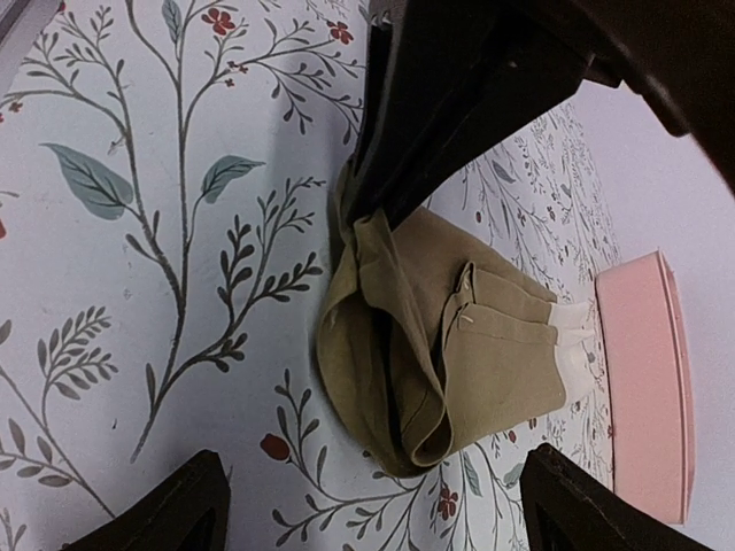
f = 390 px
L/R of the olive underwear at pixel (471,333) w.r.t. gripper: Right
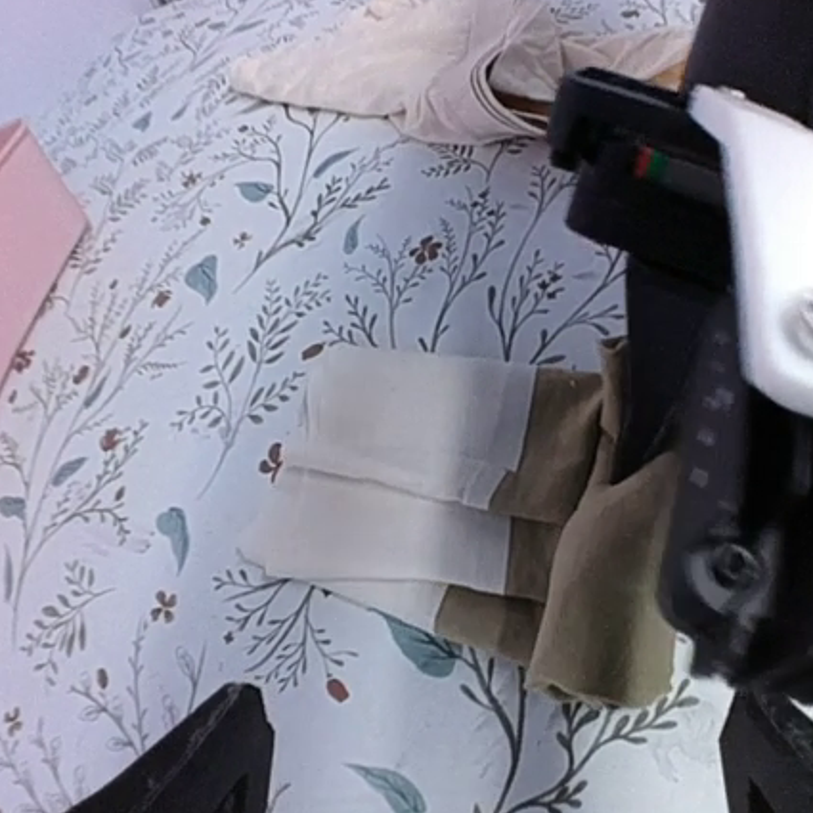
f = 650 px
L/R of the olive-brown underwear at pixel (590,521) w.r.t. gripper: Right
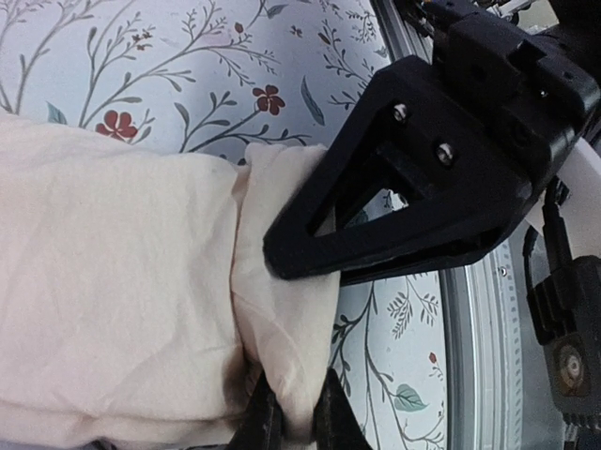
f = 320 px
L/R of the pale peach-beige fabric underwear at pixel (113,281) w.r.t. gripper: Left
